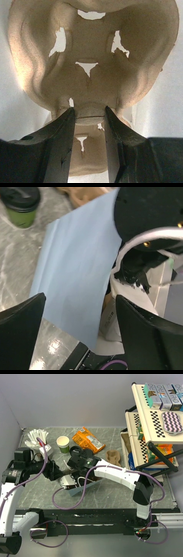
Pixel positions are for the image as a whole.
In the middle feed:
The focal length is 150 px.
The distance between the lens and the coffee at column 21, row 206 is 304 millimeters.
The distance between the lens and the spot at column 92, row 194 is 472 millimeters.
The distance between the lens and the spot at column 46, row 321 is 379 millimeters.
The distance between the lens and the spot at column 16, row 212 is 312 millimeters.
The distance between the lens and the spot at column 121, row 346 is 163 millimeters.
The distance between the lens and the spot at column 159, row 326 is 73 millimeters.
